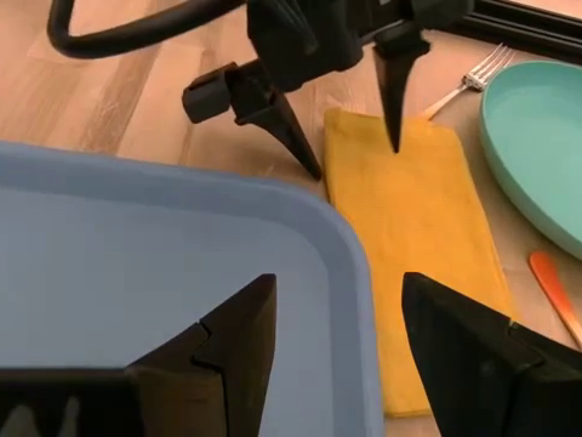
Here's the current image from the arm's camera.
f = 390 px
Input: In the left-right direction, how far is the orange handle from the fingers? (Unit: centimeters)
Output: Close to 17.2 cm right.
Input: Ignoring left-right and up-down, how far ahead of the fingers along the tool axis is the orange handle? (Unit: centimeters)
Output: Around 16.9 cm to go.
